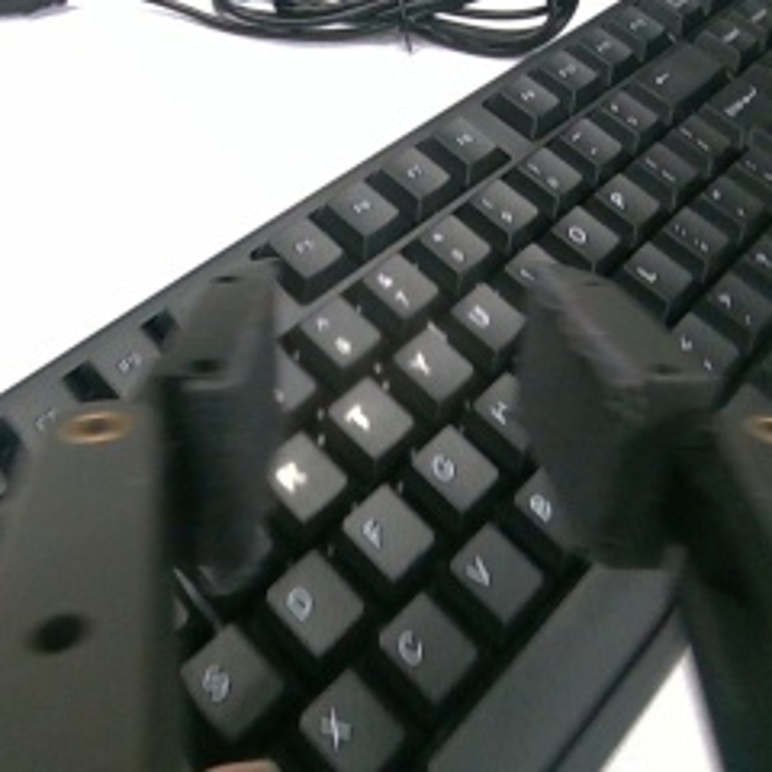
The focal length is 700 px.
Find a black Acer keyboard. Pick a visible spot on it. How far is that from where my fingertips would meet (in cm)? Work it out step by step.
Where the fingertips would meet: at (385, 356), depth ≈ 10.8 cm
Black Acer keyboard: at (722, 152), depth ≈ 19.2 cm
Ahead = object depth - fingertip depth = 19.2 - 10.8 = 8.4 cm
Right of the fingertips ≈ 9.7 cm
Down from the fingertips ≈ -6.0 cm
Straight-line distance = sqrt(ahead^2 + right^2 + down^2) = sqrt(8.4^2 + 9.7^2 + (-6.0)^2) = 14.2 cm
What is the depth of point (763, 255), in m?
0.175
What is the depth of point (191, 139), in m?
0.204
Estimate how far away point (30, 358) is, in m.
0.162
